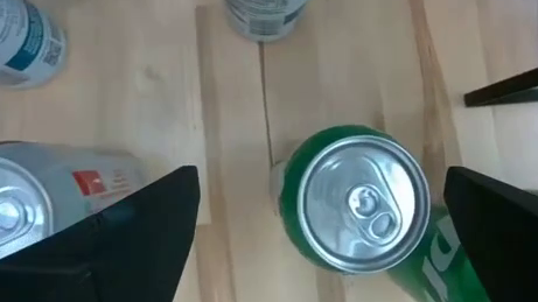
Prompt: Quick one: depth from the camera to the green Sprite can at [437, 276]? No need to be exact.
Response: The distance between the camera and the green Sprite can at [437, 276] comes out to 7 inches.

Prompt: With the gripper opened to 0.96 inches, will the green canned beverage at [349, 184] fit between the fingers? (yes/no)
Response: No

